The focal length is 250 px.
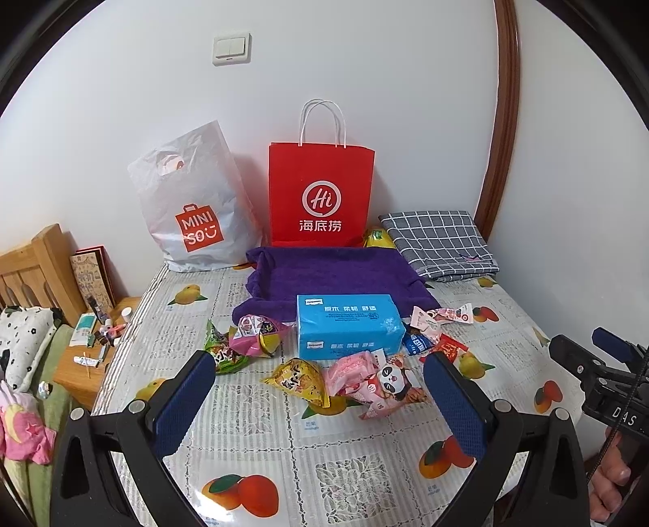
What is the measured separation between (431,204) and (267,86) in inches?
22.46

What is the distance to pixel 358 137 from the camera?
1.797ft

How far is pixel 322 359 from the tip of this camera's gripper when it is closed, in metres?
0.241

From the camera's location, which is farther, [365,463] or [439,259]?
[439,259]

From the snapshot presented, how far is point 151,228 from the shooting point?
0.459 meters

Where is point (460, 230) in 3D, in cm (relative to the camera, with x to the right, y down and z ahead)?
(43.6, -15.5, 67.1)

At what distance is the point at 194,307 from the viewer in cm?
42.9

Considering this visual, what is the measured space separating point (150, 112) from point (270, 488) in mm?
762

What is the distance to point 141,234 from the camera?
58.5 centimetres

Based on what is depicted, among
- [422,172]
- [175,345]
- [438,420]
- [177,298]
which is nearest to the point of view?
[438,420]

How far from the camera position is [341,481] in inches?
8.11

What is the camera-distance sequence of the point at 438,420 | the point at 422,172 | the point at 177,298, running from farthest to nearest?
the point at 422,172 → the point at 177,298 → the point at 438,420

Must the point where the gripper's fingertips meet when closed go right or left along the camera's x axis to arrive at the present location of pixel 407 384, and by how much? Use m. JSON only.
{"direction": "right", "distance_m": 0.102}

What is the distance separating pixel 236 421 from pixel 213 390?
60 mm

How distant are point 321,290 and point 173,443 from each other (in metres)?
0.443

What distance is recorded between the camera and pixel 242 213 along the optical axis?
496mm

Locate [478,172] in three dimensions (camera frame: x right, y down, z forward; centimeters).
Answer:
(51.8, -35.6, 63.9)

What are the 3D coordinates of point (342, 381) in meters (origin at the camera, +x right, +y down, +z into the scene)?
(0.029, 0.126, 0.296)

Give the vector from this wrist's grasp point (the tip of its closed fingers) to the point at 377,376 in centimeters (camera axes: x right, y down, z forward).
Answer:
(6.7, 7.6, 13.9)

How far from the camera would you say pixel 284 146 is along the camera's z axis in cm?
44.7

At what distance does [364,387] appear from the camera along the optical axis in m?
0.268

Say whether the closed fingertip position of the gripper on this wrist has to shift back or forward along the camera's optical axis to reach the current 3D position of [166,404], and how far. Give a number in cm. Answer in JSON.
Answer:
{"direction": "back", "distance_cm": 6.6}

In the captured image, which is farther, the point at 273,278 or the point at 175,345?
the point at 273,278

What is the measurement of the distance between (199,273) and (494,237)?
90.5cm

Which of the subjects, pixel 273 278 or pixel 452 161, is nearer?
pixel 273 278

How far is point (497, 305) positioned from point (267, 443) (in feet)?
1.846

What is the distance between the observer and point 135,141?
0.432 meters
